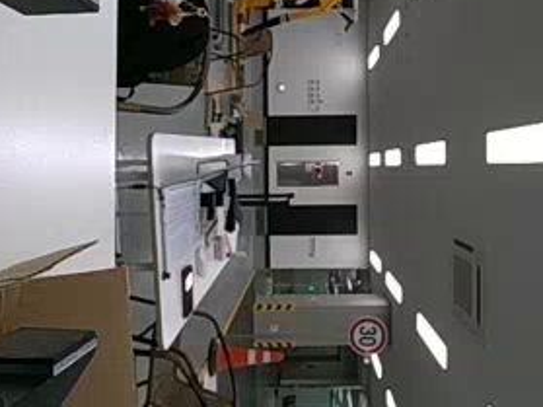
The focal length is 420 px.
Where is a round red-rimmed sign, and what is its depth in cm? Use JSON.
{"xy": [368, 337], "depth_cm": 485.1}
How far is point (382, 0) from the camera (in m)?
8.377
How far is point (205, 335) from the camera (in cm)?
481.9
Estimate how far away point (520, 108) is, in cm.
320.4
